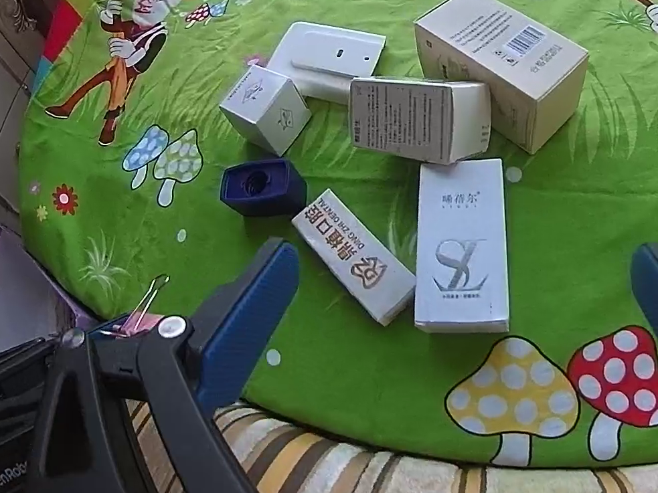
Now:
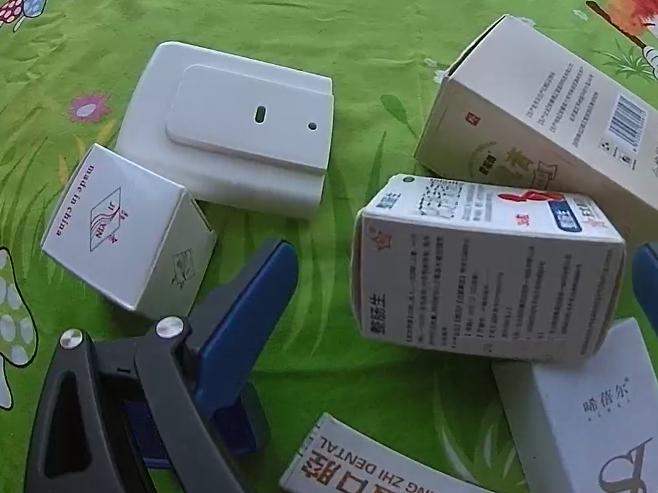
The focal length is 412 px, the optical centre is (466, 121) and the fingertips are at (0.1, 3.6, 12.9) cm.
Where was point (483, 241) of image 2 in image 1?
[391, 86]
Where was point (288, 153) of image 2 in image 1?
[351, 71]
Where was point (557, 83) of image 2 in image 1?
[482, 21]
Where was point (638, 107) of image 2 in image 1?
[540, 32]
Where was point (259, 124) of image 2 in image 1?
[338, 57]
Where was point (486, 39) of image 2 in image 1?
[449, 2]
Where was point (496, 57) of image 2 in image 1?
[447, 10]
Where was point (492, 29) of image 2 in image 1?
out of view
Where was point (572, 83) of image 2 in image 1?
[493, 20]
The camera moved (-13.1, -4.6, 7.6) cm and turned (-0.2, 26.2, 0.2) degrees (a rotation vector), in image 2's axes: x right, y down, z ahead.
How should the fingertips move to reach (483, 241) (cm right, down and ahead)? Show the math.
In image 1: (391, 86)
Lens distortion: small
With the camera's turn undone = (391, 86) rotated by (0.2, -26.2, -0.2) degrees = (161, 77)
Shift in x = 161 - 483 = -322 px
Pixels from centre = 161 - 466 = -305 px
Depth = (focal length * move right - pixels from centre * move ahead) / shift = (412 * (-13.1) - (-305) * 7.6) / (-322) = (-5397.2 - (-2318)) / (-322) = -3079.2 / (-322) = 9.6 cm
Right of the camera = (x - centre x) * depth / focal length = (483 - 466) * 9.6 / 412 = 0.4 cm
Down from the camera = (y - centre y) * depth / focal length = (241 - 121) * 9.6 / 412 = 2.8 cm
Offset = (right, down, depth) - fingertips = (0.4, 2.8, 9.6) - (0.1, 3.6, 12.9) = (0.3, -0.8, -3.3) cm
Would closing now pinch that exact spot? maybe
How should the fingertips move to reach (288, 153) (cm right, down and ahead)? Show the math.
In image 1: (351, 71)
Lens distortion: small
With the camera's turn undone = (351, 71) rotated by (0.2, -26.2, -0.2) degrees = (97, 56)
Shift in x = 97 - 288 = -191 px
Pixels from centre = 97 - 466 = -369 px
Depth = (focal length * move right - pixels from centre * move ahead) / shift = (412 * (-13.1) - (-369) * 7.6) / (-191) = (-5397.2 - (-2804.4)) / (-191) = -2592.8 / (-191) = 13.6 cm
Right of the camera ~ -6.3 cm
Down from the camera ~ 1.1 cm
Offset = (right, down, depth) - fingertips = (-6.3, 1.1, 13.6) - (0.1, 3.6, 12.9) = (-6.4, -2.5, 0.7) cm
Would closing now pinch that exact spot? no
